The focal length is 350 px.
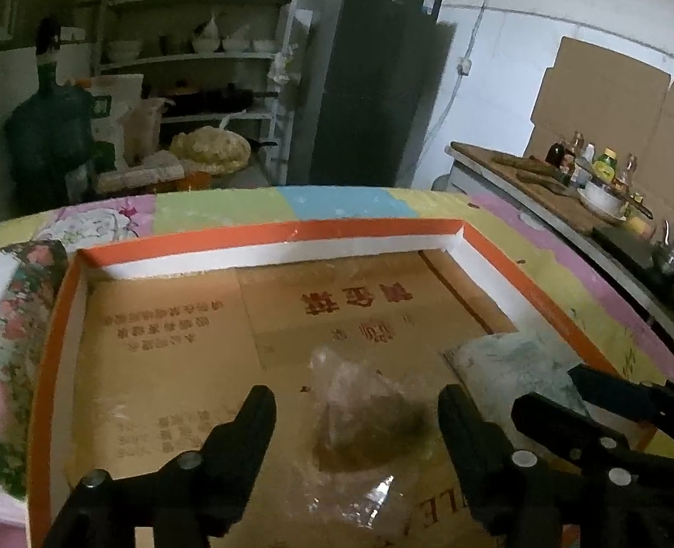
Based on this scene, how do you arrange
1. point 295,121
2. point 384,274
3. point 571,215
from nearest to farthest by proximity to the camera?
point 384,274, point 571,215, point 295,121

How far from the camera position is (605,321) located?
0.26 m

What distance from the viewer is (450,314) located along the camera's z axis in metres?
0.23

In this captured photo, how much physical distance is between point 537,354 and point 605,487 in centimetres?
12.3

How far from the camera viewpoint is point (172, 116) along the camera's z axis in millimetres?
1531

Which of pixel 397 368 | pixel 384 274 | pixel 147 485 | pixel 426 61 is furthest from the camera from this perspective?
pixel 426 61

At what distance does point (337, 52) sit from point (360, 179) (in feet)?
2.65

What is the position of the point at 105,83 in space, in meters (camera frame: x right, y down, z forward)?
(-0.790, -0.658, 0.833)

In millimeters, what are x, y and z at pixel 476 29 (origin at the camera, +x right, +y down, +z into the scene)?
(748, -1405, 1462)

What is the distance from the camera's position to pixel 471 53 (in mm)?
1546

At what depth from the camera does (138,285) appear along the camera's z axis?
19.6 cm

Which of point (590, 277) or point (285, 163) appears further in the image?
point (285, 163)

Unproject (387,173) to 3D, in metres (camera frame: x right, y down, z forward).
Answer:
(0.317, -0.644, 2.125)

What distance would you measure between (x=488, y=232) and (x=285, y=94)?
6.146ft

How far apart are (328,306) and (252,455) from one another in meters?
0.14

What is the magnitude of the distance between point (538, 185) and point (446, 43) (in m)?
1.39

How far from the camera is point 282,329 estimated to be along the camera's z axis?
0.19m

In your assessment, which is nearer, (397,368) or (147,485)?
(147,485)

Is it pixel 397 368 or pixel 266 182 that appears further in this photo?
pixel 266 182

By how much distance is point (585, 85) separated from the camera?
99.4 centimetres

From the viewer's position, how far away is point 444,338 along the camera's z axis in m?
0.21

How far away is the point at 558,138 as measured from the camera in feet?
3.88

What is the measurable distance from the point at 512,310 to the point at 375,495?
0.18 metres
